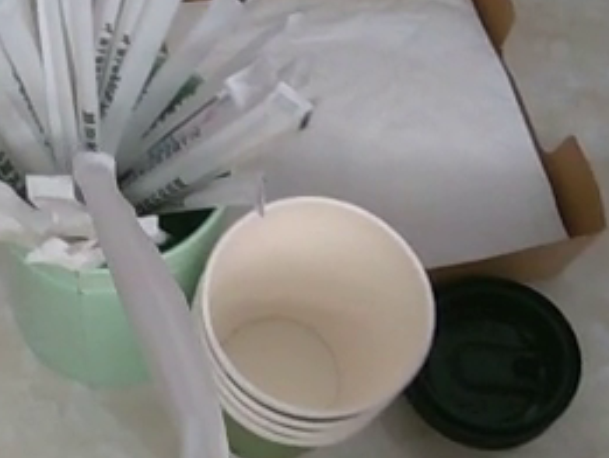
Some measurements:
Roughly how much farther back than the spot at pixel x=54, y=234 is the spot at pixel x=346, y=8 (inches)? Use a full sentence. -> The spot at pixel x=346, y=8 sits deeper in the scene than the spot at pixel x=54, y=234, by 11.0 in.
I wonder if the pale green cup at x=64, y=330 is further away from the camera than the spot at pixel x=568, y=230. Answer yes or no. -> no
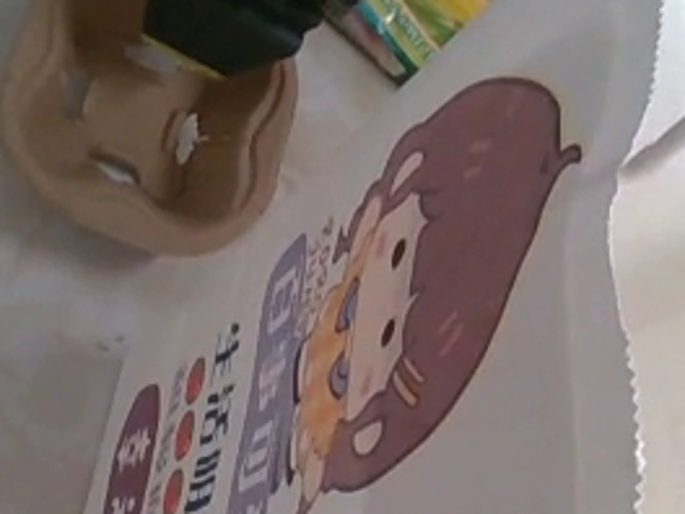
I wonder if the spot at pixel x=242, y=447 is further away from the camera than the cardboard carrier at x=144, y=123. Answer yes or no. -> no
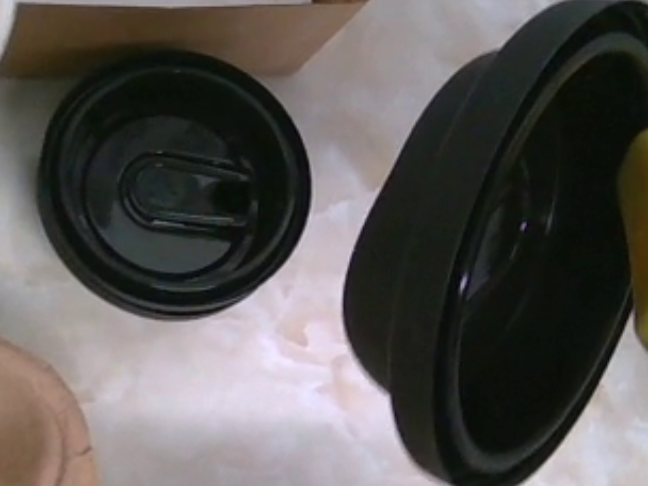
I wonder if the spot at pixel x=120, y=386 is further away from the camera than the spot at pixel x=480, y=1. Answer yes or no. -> no
